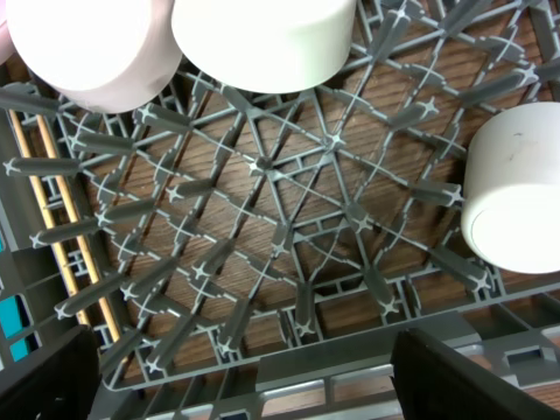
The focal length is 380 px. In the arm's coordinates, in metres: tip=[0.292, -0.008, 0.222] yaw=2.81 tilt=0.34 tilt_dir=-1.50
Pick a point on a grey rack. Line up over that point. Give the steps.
Grey rack: at (226, 386)
Spot straight below the gripper: (282, 219)
Gap right in the image ≈ -0.041 m
Gap up in the image ≈ -0.133 m
Image right, in the arm's axes = (cos(yaw), sin(yaw)) = (cos(2.81), sin(2.81)) = (-0.946, 0.326)
Image up, in the arm's axes = (-sin(yaw), cos(yaw)) = (-0.326, -0.946)
Move = gap right * image right + gap up * image up = -0.041 * (-0.946, 0.326) + (-0.133) * (-0.326, -0.946) = (0.082, 0.112) m
Goal = tip + move = (0.292, -0.008) + (0.082, 0.112) = (0.374, 0.104) m
Distance to move = sqrt(0.082^2 + 0.112^2) = 0.139 m
Lined up before the move (within 0.02 m)? 0.139 >= 0.02, so no
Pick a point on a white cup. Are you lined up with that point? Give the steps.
White cup: at (543, 149)
Spot straight below the gripper: (282, 219)
Gap right in the image ≈ 0.139 m
Gap up in the image ≈ 0.054 m
Image right, in the arm's axes = (cos(yaw), sin(yaw)) = (cos(2.81), sin(2.81)) = (-0.946, 0.326)
Image up, in the arm's axes = (-sin(yaw), cos(yaw)) = (-0.326, -0.946)
Move = gap right * image right + gap up * image up = 0.139 * (-0.946, 0.326) + 0.054 * (-0.326, -0.946) = (-0.149, -0.006) m
Goal = tip + move = (0.292, -0.008) + (-0.149, -0.006) = (0.143, -0.014) m
Distance to move = sqrt((-0.149)^2 + (-0.006)^2) = 0.149 m
Lined up (within 0.02 m)? 0.149 >= 0.02, so no
